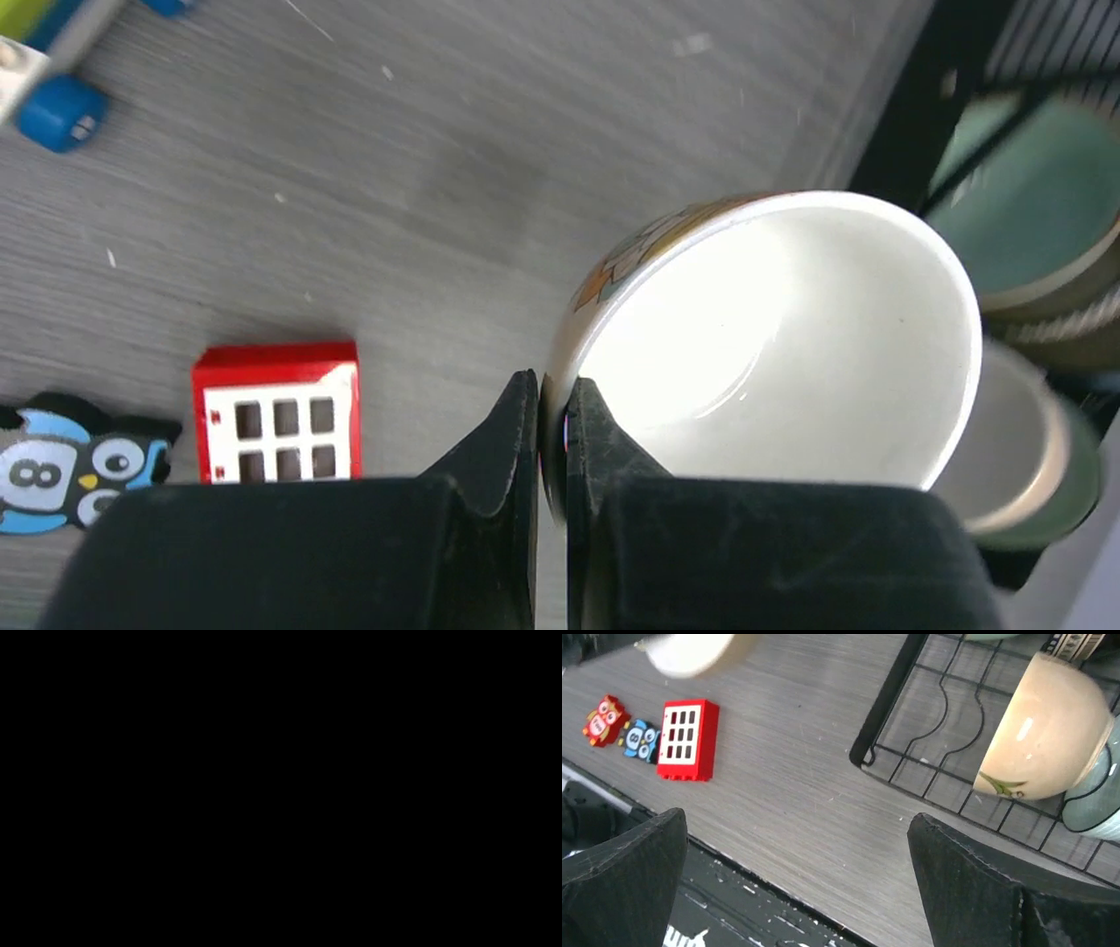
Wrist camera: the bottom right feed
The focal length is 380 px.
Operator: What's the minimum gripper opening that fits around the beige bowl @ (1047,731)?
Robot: 7.0 centimetres
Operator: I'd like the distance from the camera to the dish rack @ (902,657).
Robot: 34.9 centimetres
